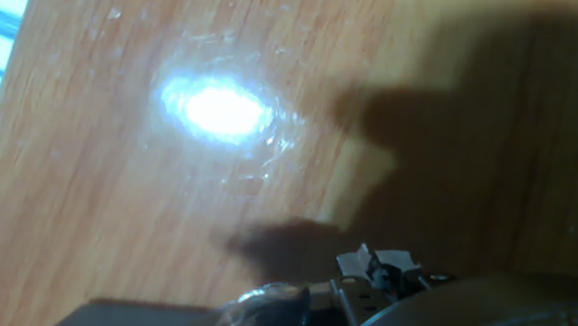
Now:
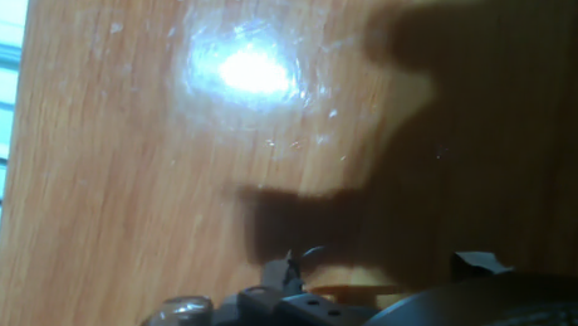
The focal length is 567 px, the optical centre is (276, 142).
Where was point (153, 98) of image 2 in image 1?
[138, 84]
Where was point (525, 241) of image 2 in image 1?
[463, 265]
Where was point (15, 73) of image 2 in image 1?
[11, 41]
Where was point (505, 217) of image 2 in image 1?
[447, 240]
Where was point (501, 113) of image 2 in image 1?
[454, 144]
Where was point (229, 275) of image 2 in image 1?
[180, 263]
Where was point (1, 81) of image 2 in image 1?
out of view
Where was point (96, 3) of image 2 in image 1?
out of view
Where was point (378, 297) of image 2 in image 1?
hidden
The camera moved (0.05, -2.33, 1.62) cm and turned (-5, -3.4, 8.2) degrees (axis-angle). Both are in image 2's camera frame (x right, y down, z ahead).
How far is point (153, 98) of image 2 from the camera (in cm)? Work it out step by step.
In image 1: (138, 84)
Lens distortion: small
With the camera's turn undone = (138, 84) rotated by (5, 3.4, -8.2) degrees = (161, 53)
Disparity in y = 53 - 98 = -45 px
Pixels from centre = 53 - 142 = -89 px
Depth = (focal length * move down - pixels from centre * move ahead) / disparity = (567 * (-2.33) - (-89) * 1.62) / (-45) = (-1321.11 - (-144.18)) / (-45) = -1176.93 / (-45) = 26.2 cm
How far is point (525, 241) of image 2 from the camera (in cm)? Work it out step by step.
In image 1: (463, 265)
Lens distortion: small
With the camera's turn undone = (463, 265) rotated by (5, 3.4, -8.2) degrees = (511, 186)
Disparity in y = 186 - 241 = -55 px
Pixels from centre = 186 - 142 = 44 px
Depth = (focal length * move down - pixels from centre * move ahead) / disparity = (567 * (-2.33) - 44 * 1.62) / (-55) = (-1321.11 - 71.28) / (-55) = -1392.39 / (-55) = 25.3 cm
